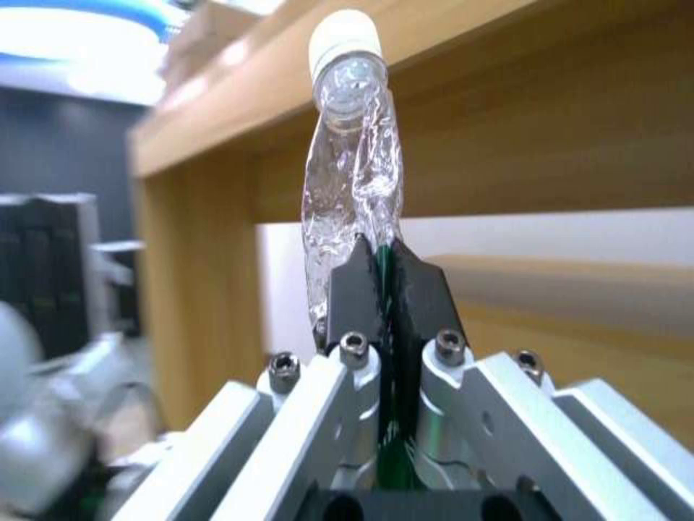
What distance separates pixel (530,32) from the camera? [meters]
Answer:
Approx. 0.210 m
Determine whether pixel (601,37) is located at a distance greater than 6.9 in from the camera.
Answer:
Yes
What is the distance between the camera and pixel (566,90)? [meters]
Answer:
Approx. 0.253 m
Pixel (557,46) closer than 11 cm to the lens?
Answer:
No
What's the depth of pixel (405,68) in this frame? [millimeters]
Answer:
Approx. 244 mm
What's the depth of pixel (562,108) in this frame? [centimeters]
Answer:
Approx. 26.1 cm
